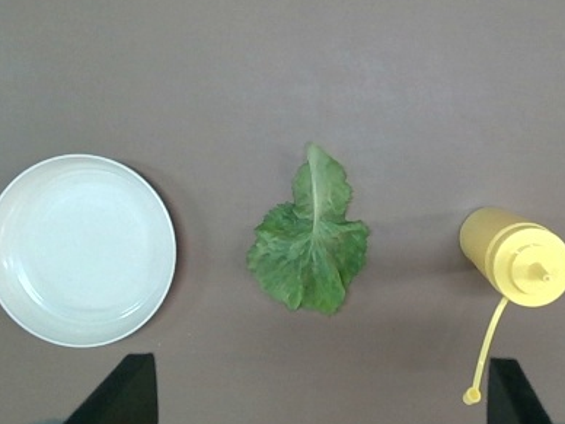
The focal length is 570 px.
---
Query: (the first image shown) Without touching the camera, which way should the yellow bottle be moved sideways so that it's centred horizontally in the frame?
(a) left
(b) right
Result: a
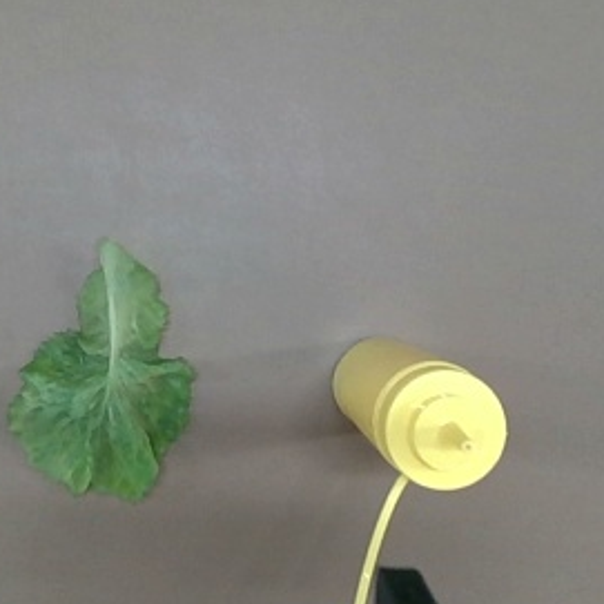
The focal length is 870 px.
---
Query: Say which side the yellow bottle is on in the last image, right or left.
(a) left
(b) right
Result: b
